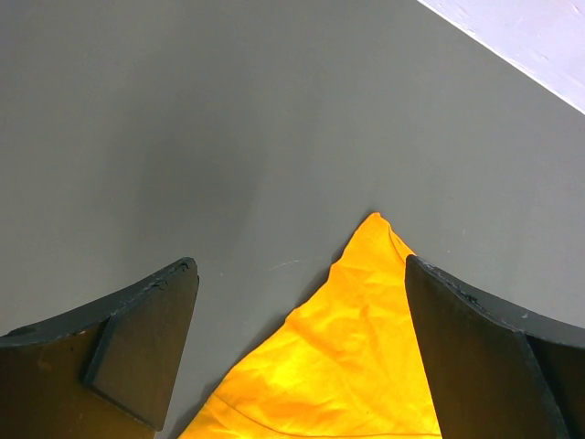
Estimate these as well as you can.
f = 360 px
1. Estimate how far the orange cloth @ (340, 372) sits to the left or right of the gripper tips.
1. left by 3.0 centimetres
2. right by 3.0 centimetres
2
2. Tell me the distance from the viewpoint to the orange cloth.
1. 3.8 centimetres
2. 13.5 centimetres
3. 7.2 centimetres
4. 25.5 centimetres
4
